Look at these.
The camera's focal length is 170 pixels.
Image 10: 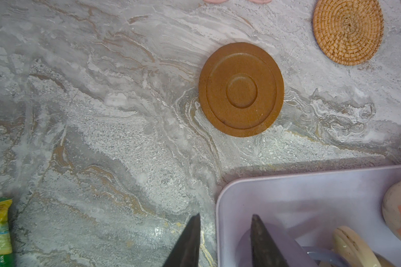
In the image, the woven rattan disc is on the right.
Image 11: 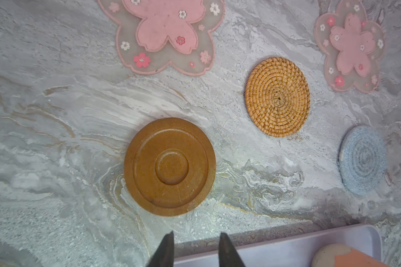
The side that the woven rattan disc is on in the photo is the right.
